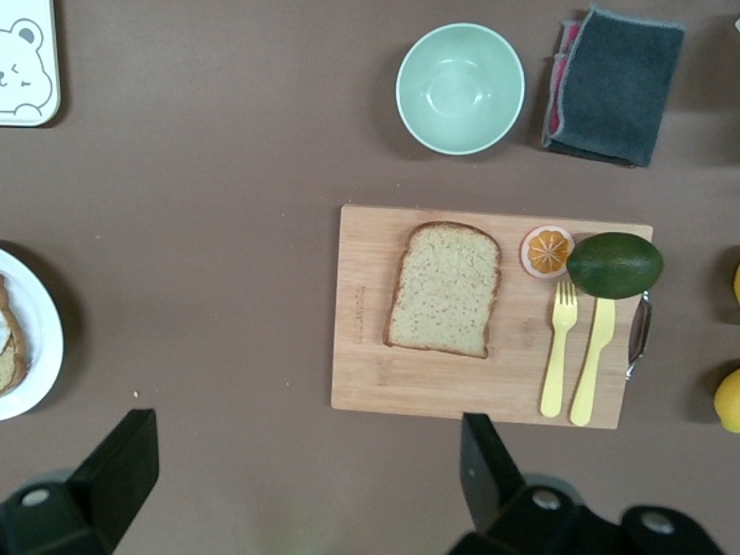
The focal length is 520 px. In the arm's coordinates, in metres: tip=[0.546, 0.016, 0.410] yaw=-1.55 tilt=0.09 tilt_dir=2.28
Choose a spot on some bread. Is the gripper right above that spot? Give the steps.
Bread: at (447, 284)
Spot straight below the gripper: (360, 228)
Offset right in the image ≈ 0.095 m
Offset up in the image ≈ -0.062 m
Image right, in the arm's axes = (cos(yaw), sin(yaw)) = (cos(-1.55), sin(-1.55)) = (0.021, -1.000)
Image up, in the arm's axes = (-sin(yaw), cos(yaw)) = (1.000, 0.021)
Move = offset right × image right + offset up × image up = 0.095 × (0.021, -1.000) + (-0.062) × (1.000, 0.021) = (-0.060, -0.096) m
Goal = tip + move = (0.546, 0.016) + (-0.060, -0.096) = (0.486, -0.080) m
Distance to move = √((-0.060)² + (-0.096)²) = 0.113 m
Lined up (within 0.02 m)? 0.113 ≥ 0.02, so no
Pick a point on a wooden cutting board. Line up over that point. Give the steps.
Wooden cutting board: at (379, 378)
Spot straight below the gripper: (360, 228)
Offset right in the image ≈ 0.021 m
Offset up in the image ≈ -0.174 m
Image right, in the arm's axes = (cos(yaw), sin(yaw)) = (cos(-1.55), sin(-1.55)) = (0.021, -1.000)
Image up, in the arm's axes = (-sin(yaw), cos(yaw)) = (1.000, 0.021)
Move = offset right × image right + offset up × image up = 0.021 × (0.021, -1.000) + (-0.174) × (1.000, 0.021) = (-0.174, -0.025) m
Goal = tip + move = (0.546, 0.016) + (-0.174, -0.025) = (0.372, -0.009) m
Distance to move = √((-0.174)² + (-0.025)²) = 0.176 m
Lined up to begin with (within 0.02 m)? 0.176 ≥ 0.02, so no
